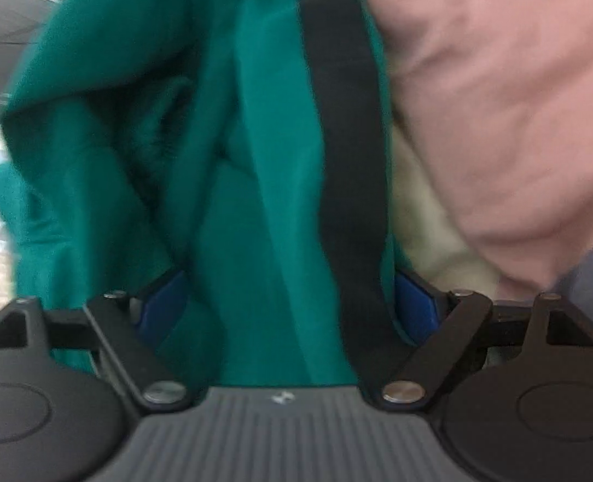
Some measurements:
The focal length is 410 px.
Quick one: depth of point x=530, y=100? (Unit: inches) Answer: Approximately 5.2 in.
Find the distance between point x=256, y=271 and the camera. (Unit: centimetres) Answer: Approximately 21.2 cm.
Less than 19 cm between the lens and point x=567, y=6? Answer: Yes.
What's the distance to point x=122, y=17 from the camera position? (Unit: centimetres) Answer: Approximately 20.7 cm.
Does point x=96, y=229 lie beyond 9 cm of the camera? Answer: Yes.
